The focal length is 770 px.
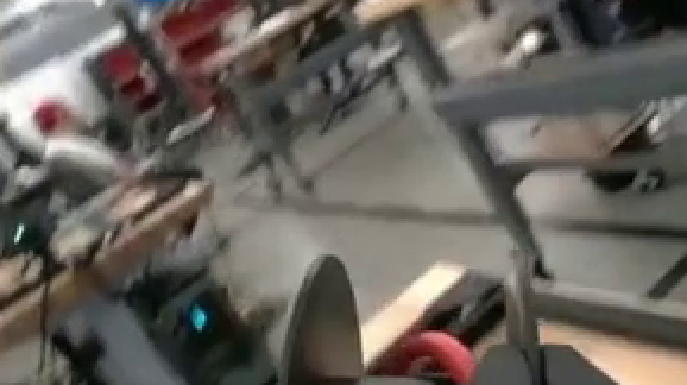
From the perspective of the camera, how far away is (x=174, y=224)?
2.101 meters

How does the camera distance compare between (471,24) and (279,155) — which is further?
(279,155)

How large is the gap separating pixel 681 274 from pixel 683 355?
64.53 inches

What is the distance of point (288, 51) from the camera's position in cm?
523.7

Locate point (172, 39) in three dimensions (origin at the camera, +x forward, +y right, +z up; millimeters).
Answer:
(5339, -1090, 995)

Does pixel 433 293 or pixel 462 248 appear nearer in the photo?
pixel 433 293

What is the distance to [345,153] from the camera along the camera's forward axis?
538.1 centimetres

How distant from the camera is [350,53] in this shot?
5.159 m

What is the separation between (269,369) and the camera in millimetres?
2748

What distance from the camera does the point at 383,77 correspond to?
219.66 inches

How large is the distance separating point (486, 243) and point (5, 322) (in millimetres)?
1638

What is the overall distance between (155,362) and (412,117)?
3361 mm

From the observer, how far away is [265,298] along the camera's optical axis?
372.2 centimetres

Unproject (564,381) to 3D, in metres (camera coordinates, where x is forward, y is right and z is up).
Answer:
(0.088, 0.027, -0.023)

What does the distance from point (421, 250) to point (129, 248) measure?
1.408 metres

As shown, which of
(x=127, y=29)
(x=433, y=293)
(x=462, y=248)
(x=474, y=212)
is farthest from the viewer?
(x=127, y=29)

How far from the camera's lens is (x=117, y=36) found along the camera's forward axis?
523.7cm

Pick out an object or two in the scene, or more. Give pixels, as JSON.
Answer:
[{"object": "thin wire", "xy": [517, 303]}]
